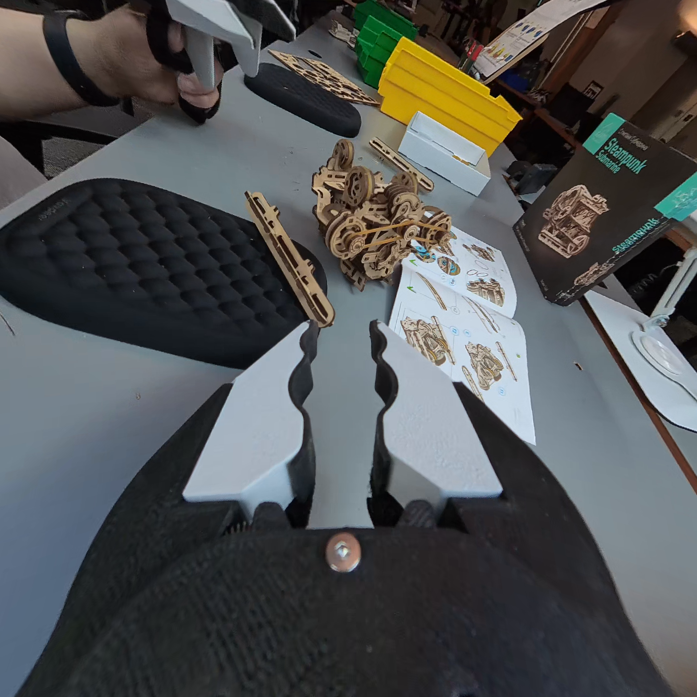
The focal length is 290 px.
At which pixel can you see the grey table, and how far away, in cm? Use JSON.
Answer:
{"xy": [151, 433], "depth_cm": 14.2}

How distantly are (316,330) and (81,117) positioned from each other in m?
0.544

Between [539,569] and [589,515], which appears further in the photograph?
[589,515]

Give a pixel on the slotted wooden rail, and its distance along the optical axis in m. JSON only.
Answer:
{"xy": [288, 260], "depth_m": 0.199}

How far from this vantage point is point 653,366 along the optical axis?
0.378 meters

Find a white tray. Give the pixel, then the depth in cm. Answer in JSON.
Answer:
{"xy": [445, 158], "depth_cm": 50.2}

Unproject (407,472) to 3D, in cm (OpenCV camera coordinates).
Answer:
(1.4, 2.9, 6.8)

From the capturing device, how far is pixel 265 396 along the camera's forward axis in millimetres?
89

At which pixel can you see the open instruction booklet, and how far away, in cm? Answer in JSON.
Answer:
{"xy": [464, 339], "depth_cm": 26.3}

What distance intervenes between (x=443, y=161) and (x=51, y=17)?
49.3 centimetres

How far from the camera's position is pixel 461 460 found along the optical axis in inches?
2.74

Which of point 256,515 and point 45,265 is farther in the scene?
point 45,265

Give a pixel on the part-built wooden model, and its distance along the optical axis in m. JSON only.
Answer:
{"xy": [373, 219], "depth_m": 0.212}

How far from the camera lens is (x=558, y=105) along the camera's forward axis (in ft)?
12.191

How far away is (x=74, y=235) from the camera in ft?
0.550

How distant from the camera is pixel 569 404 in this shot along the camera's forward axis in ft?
0.907

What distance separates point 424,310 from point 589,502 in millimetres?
191

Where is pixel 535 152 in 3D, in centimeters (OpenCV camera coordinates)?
(180.1, -188.8, 281.4)

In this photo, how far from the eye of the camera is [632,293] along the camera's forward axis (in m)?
1.511

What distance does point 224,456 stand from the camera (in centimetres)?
7.1

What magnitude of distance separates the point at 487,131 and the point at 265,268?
67.6 centimetres

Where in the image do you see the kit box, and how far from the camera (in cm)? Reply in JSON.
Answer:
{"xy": [611, 211], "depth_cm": 33.4}

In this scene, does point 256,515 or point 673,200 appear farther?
point 673,200
